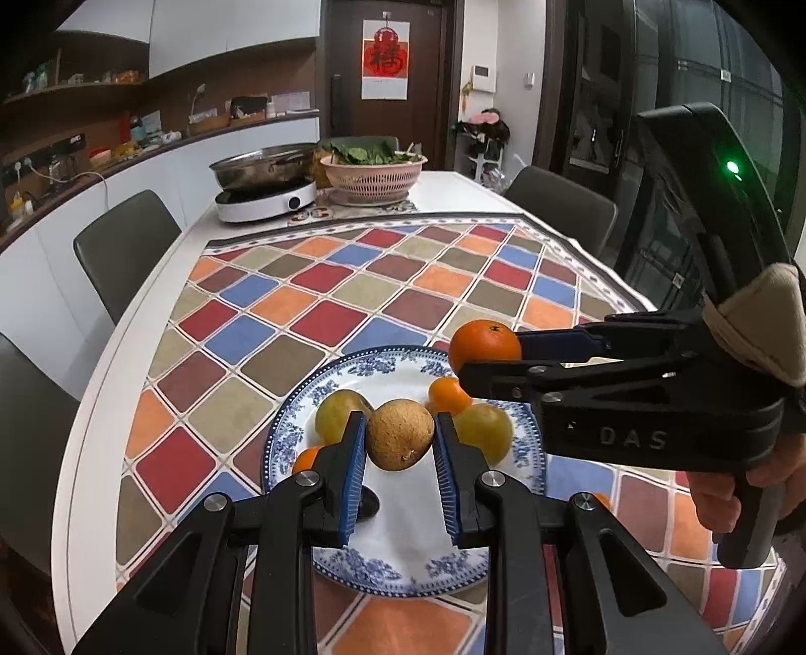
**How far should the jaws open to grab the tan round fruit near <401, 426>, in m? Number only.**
0.023

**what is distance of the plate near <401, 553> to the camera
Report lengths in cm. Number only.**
16.8

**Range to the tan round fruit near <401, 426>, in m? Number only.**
0.105

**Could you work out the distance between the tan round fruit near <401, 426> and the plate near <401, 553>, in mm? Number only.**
125

